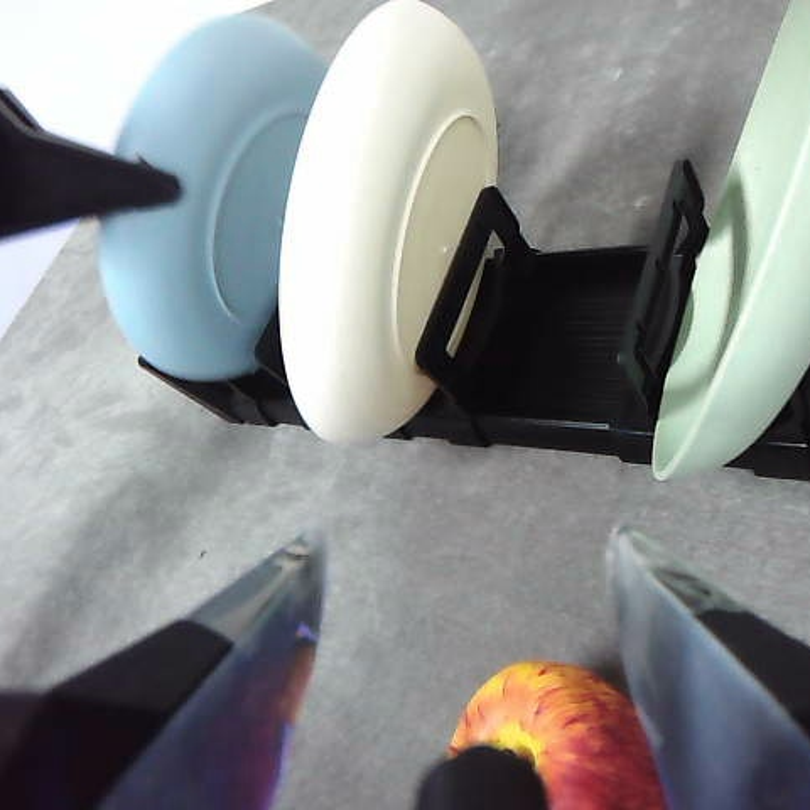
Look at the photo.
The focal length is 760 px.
Depth aside, aligning with the apple located at 567,728 needs a move of 3.1 centimetres right and 11.0 centimetres down.
To be level with the apple located at 567,728, the gripper must still advance 7.2 centimetres.
